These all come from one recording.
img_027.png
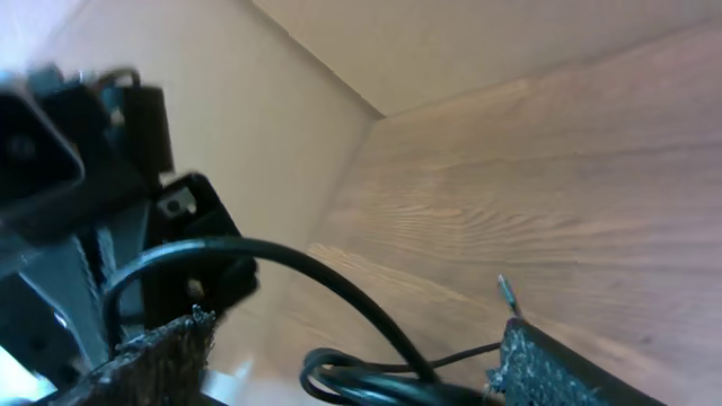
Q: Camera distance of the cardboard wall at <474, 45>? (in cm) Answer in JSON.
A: {"result_cm": 61.5}
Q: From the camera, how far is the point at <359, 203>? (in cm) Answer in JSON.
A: {"result_cm": 86.0}
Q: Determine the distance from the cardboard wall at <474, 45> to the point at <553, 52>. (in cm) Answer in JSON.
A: {"result_cm": 12.5}
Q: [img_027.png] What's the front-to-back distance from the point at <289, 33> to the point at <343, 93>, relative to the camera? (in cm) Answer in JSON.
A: {"result_cm": 14.6}
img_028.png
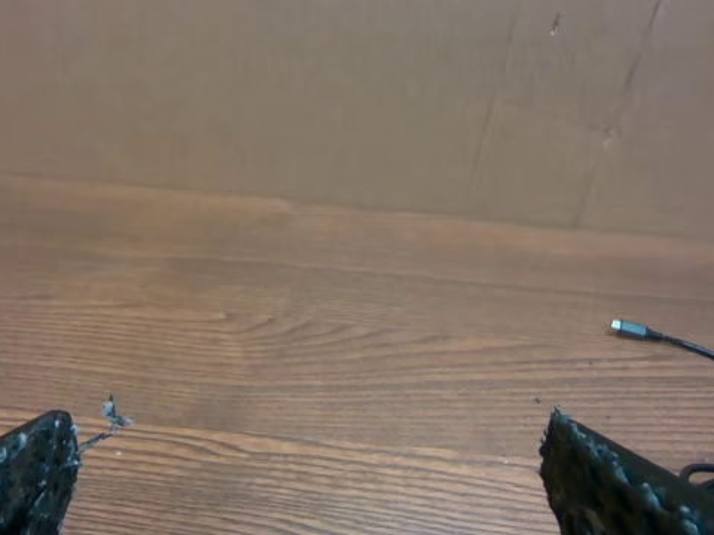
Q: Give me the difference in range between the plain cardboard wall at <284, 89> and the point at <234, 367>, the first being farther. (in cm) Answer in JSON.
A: {"result_cm": 21.3}
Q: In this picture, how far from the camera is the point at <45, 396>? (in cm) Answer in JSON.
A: {"result_cm": 29.7}
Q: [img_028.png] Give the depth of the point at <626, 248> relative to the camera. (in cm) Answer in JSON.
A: {"result_cm": 60.3}
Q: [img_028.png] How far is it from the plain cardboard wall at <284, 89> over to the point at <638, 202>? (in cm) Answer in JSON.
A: {"result_cm": 46.1}
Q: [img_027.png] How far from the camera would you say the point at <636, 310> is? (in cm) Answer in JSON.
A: {"result_cm": 32.6}
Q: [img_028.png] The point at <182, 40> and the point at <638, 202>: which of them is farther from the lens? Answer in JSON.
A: {"result": "point at <638, 202>"}
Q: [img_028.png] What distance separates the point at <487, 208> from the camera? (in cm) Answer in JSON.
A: {"result_cm": 63.5}
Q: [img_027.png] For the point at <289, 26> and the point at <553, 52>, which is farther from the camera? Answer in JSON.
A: {"result": "point at <289, 26>"}
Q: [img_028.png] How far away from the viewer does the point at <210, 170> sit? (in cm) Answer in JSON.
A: {"result_cm": 60.1}
